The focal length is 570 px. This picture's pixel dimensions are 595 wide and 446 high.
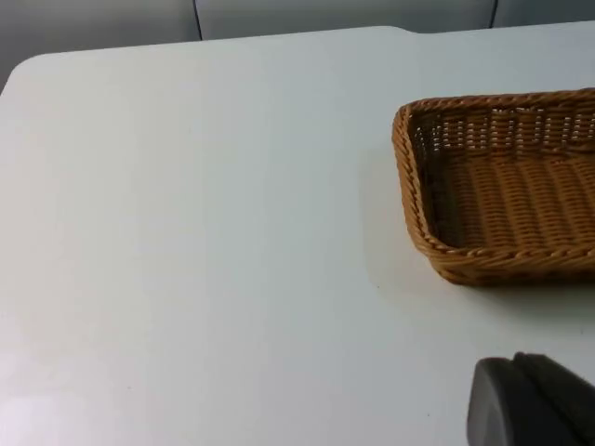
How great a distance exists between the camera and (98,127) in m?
0.650

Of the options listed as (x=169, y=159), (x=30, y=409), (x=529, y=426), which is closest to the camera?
(x=529, y=426)

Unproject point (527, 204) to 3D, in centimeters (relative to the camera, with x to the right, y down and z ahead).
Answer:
(20.8, -2.6, 52.8)

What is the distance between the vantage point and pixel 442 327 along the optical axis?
45.6 cm

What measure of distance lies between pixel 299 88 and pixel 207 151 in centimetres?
14.7

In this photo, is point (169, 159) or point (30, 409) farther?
point (169, 159)

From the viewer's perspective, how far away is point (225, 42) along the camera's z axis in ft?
2.487

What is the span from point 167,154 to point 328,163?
0.173 metres

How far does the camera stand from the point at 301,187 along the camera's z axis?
1.869 ft

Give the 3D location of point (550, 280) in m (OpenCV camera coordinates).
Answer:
(0.204, 0.038, 0.469)

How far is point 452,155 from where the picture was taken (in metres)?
0.570

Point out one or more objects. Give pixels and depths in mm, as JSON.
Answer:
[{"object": "basket", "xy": [502, 186], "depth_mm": 545}]

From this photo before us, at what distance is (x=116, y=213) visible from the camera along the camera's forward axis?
0.558 metres

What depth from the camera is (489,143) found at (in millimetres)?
562

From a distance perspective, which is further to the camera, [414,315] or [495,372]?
[414,315]

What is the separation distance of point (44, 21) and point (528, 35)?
2.093 ft

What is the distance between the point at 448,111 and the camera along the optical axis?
54.4 cm

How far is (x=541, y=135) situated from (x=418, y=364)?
0.881ft
